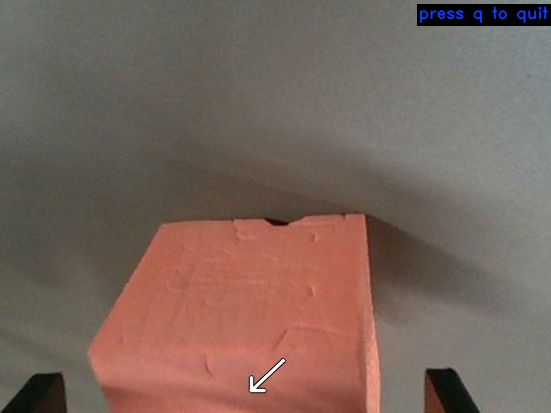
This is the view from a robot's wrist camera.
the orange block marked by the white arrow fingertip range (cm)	4.1
